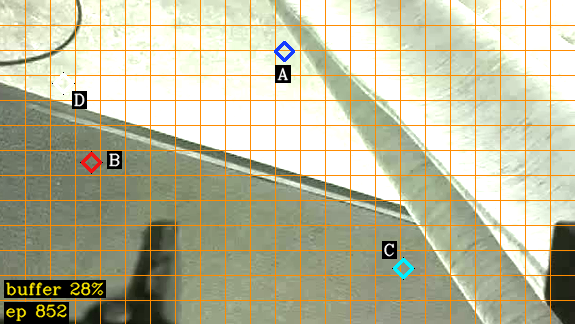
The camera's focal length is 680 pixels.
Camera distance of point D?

It's roughly 1.37 m from the lens.

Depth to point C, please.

Close to 1.85 m.

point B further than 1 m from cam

Yes

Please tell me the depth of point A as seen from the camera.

Approximately 1.44 m.

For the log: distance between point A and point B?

Close to 0.48 m.

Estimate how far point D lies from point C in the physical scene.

1.01 m or so.

